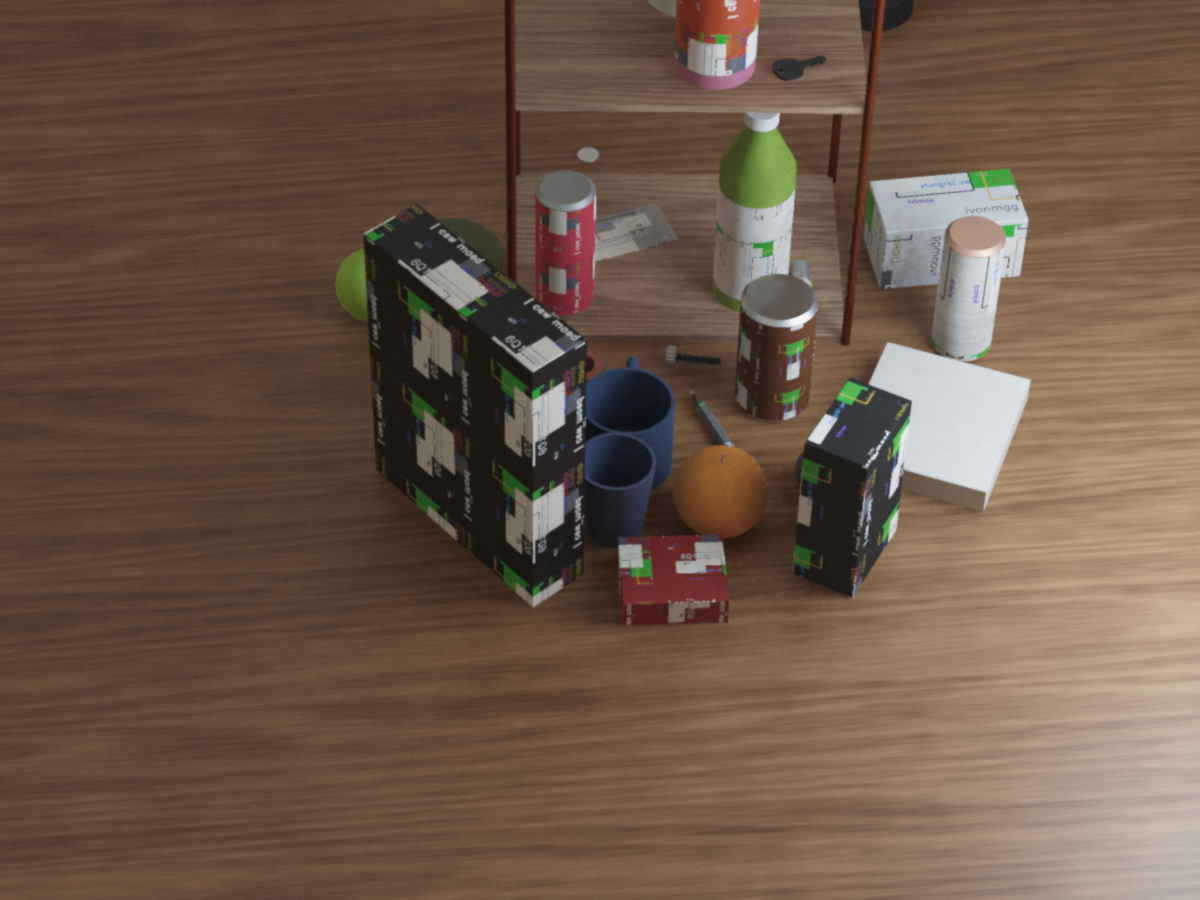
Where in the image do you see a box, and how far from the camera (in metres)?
(952,422), 2.645 metres

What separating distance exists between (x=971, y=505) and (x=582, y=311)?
401 millimetres

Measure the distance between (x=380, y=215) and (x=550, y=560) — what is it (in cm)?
49.7

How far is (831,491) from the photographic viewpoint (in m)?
2.46

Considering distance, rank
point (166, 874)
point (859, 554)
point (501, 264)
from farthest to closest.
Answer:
point (501, 264), point (859, 554), point (166, 874)

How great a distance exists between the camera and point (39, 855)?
7.694 ft

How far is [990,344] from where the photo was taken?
2.74 metres

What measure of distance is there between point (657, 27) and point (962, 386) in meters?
0.41

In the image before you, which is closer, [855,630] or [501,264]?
[855,630]

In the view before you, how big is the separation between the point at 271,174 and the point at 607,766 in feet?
2.52

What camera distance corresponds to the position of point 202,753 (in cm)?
241.6

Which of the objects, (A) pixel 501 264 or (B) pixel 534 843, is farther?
(A) pixel 501 264

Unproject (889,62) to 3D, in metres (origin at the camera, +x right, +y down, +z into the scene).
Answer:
(0.285, -0.382, 3.022)

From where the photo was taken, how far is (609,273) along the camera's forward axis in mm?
2796

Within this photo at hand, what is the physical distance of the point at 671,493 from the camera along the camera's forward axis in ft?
8.59

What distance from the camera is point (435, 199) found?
9.423 feet

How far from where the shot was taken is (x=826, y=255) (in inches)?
110.91

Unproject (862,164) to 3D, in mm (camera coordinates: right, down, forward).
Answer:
(222, -241, 2591)
